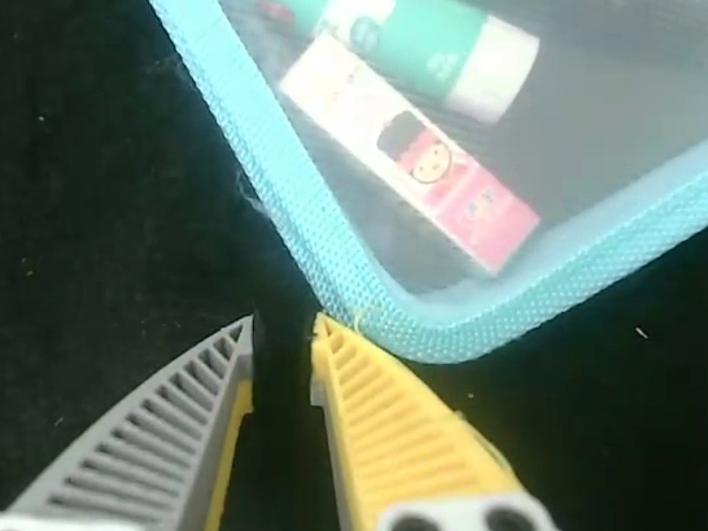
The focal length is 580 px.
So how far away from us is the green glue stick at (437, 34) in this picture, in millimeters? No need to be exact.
Roughly 163 millimeters

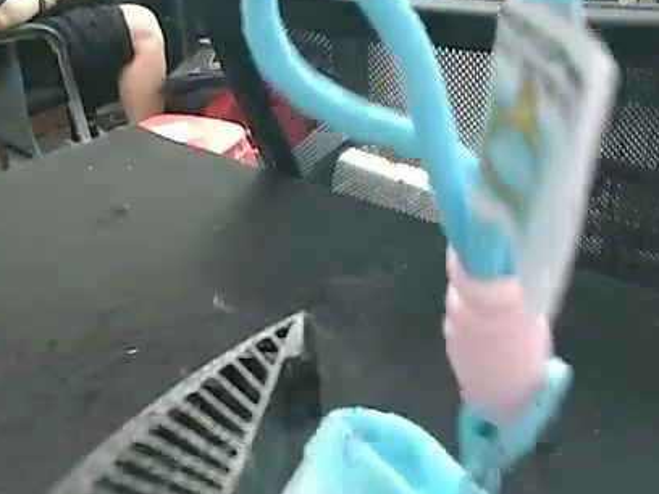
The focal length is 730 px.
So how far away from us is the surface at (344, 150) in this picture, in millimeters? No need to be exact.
Roughly 626 millimeters

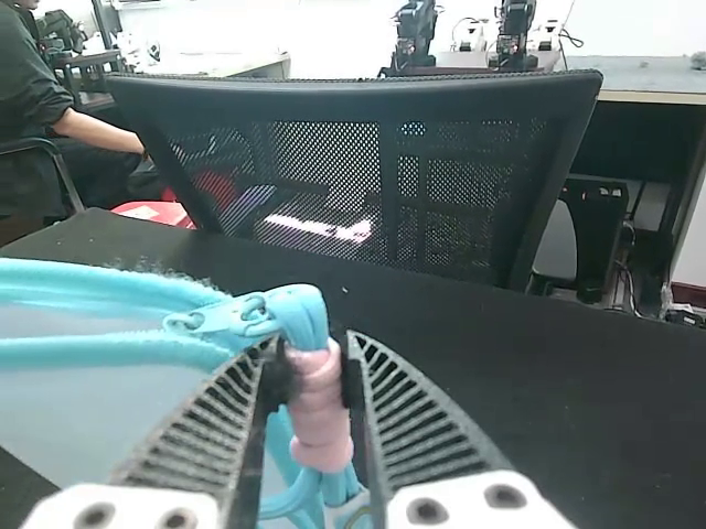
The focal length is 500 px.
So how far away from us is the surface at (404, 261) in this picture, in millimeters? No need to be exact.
Roughly 516 millimeters

